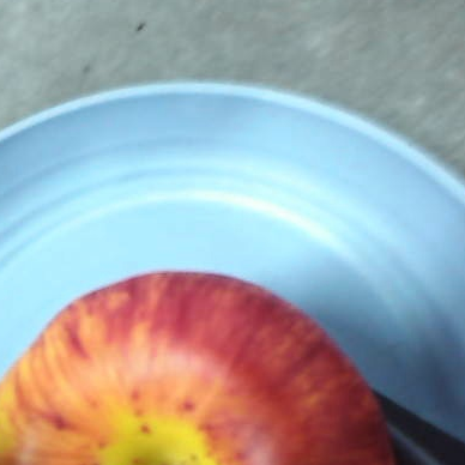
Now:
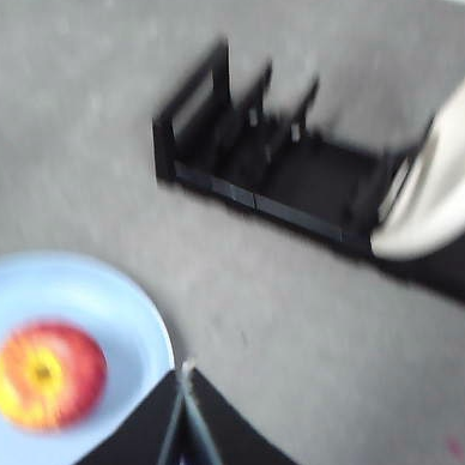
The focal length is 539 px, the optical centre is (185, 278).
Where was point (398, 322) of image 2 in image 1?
out of view
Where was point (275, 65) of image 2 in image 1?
out of view
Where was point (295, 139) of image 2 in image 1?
out of view
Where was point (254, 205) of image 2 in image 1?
out of view
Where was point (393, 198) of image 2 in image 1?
out of view
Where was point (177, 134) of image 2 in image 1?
out of view
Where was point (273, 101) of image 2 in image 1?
out of view
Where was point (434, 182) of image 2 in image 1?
out of view
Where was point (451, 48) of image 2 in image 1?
out of view
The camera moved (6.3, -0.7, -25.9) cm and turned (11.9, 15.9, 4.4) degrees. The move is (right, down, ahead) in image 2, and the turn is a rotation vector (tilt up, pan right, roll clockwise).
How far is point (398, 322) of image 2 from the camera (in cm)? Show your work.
Match in image 1: out of view, so can't triangulate
Depth by eye ~ 41.5 cm
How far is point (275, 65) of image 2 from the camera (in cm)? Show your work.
Match in image 1: out of view, so can't triangulate
Depth by eye ~ 57.5 cm
